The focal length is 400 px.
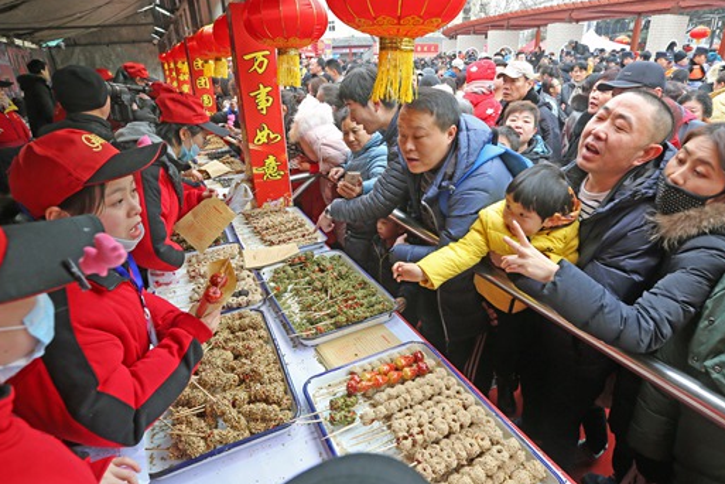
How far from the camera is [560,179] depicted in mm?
2083

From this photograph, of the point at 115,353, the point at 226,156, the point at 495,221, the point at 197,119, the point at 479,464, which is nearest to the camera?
the point at 115,353

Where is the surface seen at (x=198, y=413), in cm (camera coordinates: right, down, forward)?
(-85, 90, 220)

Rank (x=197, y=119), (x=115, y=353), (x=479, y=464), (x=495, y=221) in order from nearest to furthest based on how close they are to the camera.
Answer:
1. (x=115, y=353)
2. (x=479, y=464)
3. (x=495, y=221)
4. (x=197, y=119)

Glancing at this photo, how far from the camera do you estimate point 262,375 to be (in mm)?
2387

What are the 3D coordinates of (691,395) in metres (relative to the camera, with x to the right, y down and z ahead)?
(1.24, 0.58, 1.47)

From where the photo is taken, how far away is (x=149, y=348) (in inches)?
78.5

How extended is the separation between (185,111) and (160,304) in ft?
9.14

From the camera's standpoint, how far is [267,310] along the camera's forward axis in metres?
3.07

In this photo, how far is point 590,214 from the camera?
2.20 meters

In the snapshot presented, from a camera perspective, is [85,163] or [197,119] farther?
[197,119]

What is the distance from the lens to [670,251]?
6.09ft

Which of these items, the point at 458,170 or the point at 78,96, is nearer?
the point at 458,170

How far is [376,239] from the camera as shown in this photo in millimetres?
4194

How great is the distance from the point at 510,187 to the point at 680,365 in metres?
1.17

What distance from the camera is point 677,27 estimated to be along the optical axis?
62.1 ft

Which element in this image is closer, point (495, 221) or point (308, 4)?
point (495, 221)

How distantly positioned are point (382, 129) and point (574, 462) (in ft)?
11.0

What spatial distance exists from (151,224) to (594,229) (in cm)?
291

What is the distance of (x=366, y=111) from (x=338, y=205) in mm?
925

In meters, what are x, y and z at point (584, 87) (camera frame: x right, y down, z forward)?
(3.87, -2.69, 6.76)

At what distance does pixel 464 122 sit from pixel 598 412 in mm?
2574

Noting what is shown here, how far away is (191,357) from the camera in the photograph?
1.87 metres
